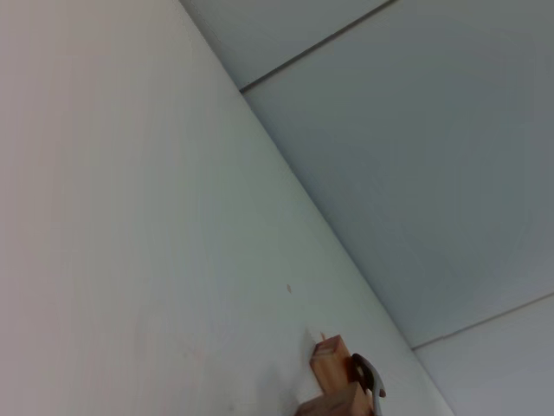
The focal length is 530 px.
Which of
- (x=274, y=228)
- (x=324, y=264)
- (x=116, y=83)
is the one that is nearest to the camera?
(x=116, y=83)

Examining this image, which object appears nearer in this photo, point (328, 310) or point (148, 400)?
point (148, 400)

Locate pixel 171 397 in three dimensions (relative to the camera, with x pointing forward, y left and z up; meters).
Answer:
(0.154, 0.029, -0.054)

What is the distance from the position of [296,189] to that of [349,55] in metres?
0.13

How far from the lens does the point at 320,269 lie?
41.4 cm

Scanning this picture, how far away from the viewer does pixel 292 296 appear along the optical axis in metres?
0.31

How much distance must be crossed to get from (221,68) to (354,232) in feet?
0.74

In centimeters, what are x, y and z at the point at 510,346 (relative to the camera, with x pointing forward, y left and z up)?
(66.3, -29.7, -16.9)

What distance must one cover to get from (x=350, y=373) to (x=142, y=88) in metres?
0.18

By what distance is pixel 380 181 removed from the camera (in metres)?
0.52

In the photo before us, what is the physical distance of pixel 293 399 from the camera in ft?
0.77

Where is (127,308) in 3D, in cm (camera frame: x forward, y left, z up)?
(15.6, 4.2, -2.9)

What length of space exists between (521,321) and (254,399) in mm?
536

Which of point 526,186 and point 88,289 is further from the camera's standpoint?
point 526,186

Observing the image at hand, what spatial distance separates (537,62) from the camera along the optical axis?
18.08 inches

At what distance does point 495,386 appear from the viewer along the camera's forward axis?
71.2 cm

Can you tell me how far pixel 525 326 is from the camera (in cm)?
64.1

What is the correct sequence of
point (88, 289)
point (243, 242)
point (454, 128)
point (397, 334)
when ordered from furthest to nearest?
point (397, 334), point (454, 128), point (243, 242), point (88, 289)

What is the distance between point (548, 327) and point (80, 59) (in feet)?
2.07

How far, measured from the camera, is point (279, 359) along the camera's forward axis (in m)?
0.24

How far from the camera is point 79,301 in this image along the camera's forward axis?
0.455ft

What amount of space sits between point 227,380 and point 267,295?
0.272ft

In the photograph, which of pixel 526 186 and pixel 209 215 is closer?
pixel 209 215
